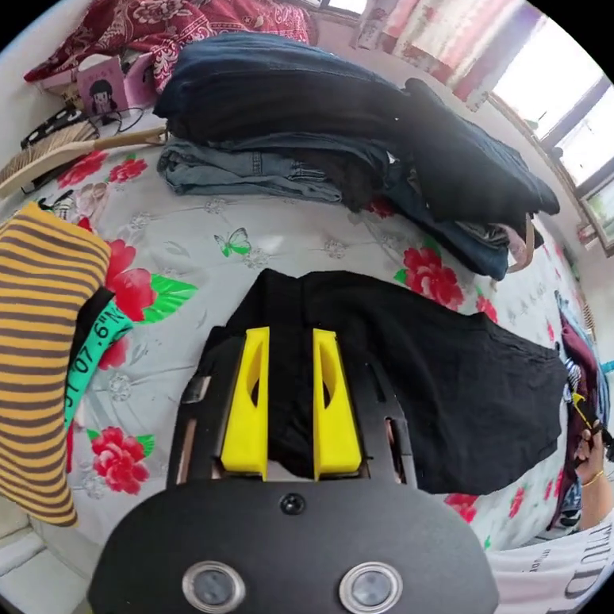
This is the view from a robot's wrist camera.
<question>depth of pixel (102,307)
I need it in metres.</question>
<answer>Roughly 0.201 m</answer>
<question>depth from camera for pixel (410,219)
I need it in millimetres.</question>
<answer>Roughly 446 mm</answer>
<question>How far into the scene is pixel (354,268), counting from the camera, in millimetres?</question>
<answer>Roughly 366 mm</answer>
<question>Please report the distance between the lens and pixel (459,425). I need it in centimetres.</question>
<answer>Roughly 29.0 cm</answer>
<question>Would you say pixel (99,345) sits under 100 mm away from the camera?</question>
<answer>No</answer>
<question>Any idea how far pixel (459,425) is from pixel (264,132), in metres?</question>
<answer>Roughly 0.577 m</answer>
